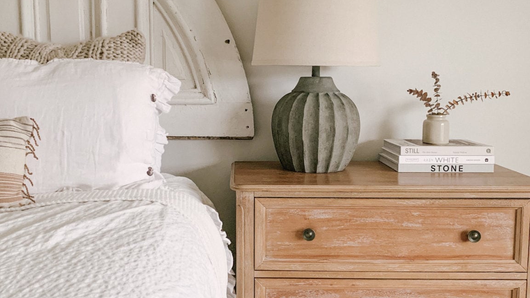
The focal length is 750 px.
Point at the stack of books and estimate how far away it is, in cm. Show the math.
Pixel: (437, 156)
Edges: (378, 154), (494, 159)
Size in the image = sqrt((494 - 378)**2 + (159 - 154)**2) = 116 px
Actual size ~ 32.1 cm
Distance = focal length * actual size / size in the image = 750 * 32.1 / 116 = 207.5 cm
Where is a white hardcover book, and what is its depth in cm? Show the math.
Pixel: (436, 167)
Edges: (378, 160), (493, 170)
Size in the image = sqrt((493 - 378)**2 + (170 - 160)**2) = 115 px
Actual size ~ 31.9 cm
Distance = focal length * actual size / size in the image = 750 * 31.9 / 115 = 208.0 cm
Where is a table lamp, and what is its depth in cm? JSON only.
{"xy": [315, 42], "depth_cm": 195.6}
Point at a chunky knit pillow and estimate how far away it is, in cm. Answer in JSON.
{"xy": [77, 50], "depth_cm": 213.6}
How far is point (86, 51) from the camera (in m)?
2.135
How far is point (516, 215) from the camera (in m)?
1.934
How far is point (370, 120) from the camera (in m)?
2.339
